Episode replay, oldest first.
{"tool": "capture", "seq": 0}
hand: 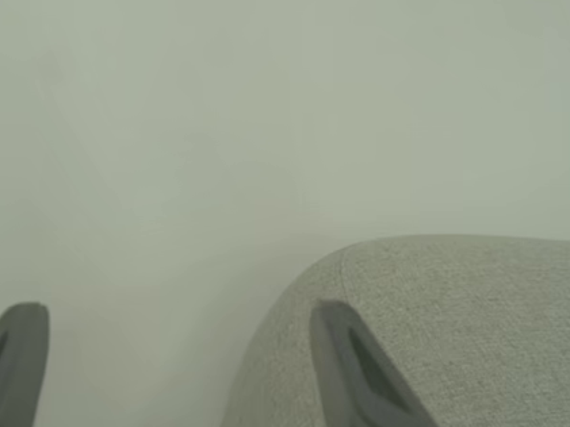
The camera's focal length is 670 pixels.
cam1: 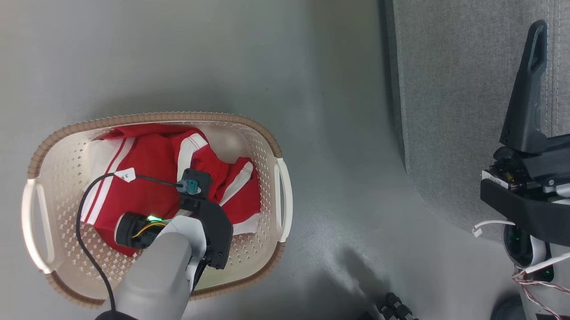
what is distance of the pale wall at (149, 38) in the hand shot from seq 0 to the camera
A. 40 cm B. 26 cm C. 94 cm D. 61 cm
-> A
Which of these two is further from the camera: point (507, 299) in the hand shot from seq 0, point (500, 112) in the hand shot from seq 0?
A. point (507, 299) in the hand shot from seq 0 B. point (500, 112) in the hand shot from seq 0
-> B
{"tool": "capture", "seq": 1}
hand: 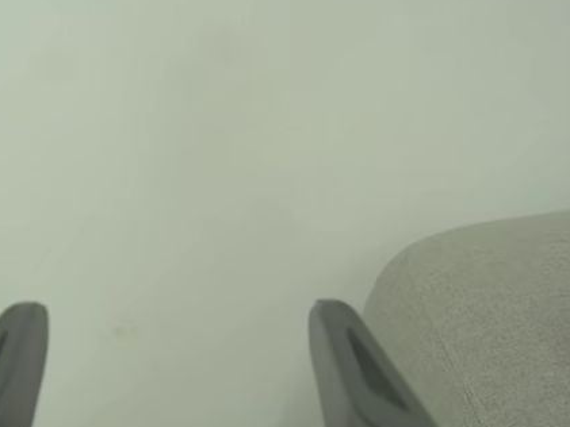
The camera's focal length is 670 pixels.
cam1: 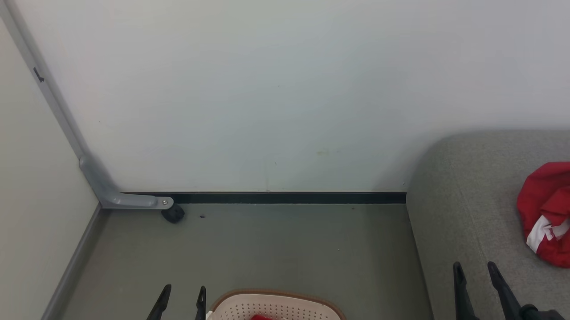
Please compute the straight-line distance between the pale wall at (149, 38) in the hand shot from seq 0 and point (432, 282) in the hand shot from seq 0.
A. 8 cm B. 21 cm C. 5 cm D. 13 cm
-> B
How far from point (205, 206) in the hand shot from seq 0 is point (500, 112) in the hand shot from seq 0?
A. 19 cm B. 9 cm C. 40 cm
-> A
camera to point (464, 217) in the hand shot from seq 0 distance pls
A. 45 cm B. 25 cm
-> A
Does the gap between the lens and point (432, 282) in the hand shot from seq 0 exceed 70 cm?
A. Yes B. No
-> B
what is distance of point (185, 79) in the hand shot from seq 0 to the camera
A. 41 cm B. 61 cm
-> A
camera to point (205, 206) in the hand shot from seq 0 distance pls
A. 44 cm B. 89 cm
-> A
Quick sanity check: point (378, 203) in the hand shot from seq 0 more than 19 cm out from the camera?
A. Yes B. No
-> A
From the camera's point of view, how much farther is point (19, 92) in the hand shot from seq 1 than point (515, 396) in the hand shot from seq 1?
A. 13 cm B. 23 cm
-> B
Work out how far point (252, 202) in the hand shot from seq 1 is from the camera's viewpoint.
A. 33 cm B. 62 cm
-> B
